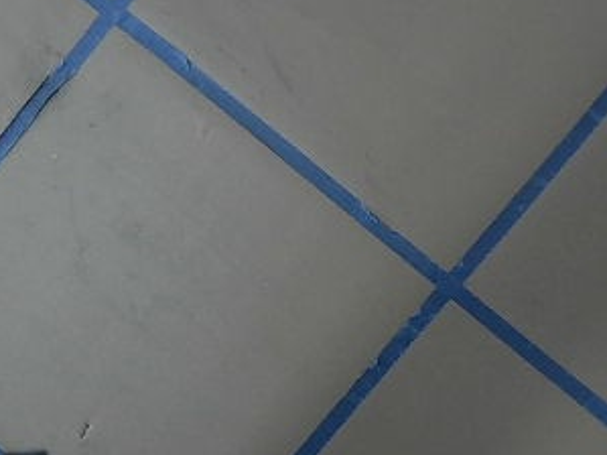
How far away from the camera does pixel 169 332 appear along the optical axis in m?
0.526

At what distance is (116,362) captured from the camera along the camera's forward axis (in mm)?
528

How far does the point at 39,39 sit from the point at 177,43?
77mm

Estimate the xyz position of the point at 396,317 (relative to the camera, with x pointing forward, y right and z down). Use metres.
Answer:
(0.522, 0.051, 0.049)

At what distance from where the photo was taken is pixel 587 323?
0.519 m

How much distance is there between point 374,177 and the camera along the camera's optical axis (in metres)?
0.512

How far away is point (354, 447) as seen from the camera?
20.91 inches

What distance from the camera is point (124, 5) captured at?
50.4 centimetres

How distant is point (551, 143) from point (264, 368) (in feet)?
0.649

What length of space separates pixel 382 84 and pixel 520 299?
138mm

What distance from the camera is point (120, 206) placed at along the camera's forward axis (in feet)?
1.698

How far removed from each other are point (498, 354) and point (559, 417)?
47 millimetres

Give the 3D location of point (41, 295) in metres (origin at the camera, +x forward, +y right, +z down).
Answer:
(0.525, -0.146, 0.038)

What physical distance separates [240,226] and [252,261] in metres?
0.020

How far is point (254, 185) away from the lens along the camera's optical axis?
20.25 inches

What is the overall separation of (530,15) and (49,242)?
0.291 metres

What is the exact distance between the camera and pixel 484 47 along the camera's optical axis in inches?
19.77

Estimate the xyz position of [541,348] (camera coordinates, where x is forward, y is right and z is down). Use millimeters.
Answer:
(522, 128, 64)
